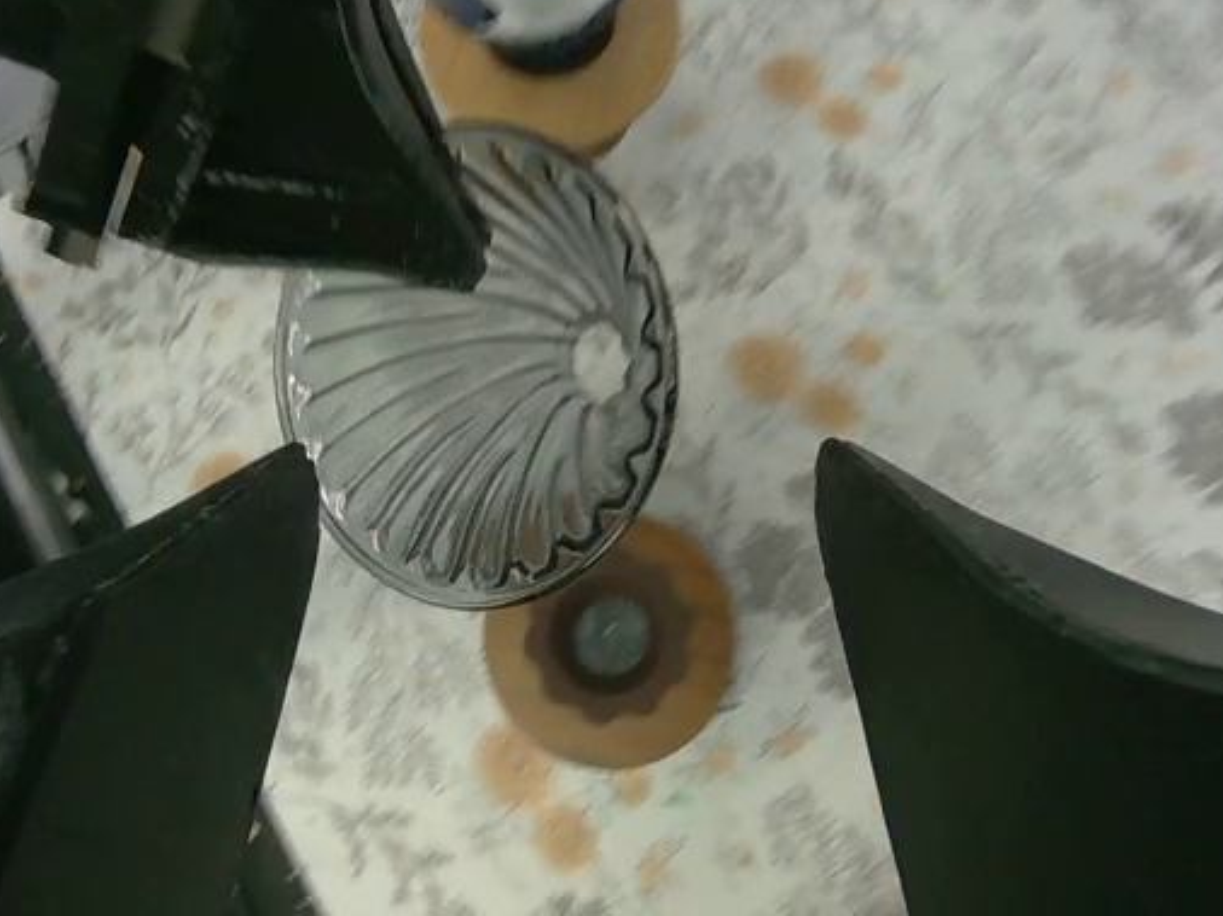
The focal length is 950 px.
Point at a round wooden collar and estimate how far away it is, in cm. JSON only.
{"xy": [615, 721], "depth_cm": 35.9}
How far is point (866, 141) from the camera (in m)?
0.550
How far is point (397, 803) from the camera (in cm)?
45.9
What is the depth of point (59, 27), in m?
0.159
